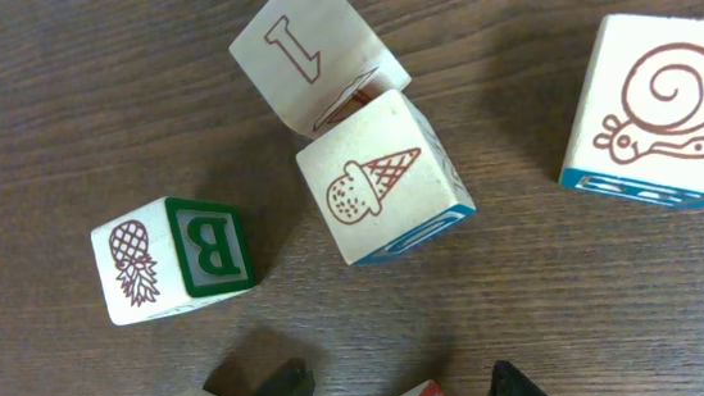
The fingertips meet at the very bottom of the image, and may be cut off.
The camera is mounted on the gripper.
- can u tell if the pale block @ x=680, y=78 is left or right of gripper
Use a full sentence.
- To center on the pale block @ x=680, y=78, the arm must translate right.
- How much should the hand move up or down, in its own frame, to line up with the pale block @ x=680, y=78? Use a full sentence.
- The TCP, moving up or down in the gripper's frame to center on the pale block @ x=680, y=78, needs to go 65 millimeters up.
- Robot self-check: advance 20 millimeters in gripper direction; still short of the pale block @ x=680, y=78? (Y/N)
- N
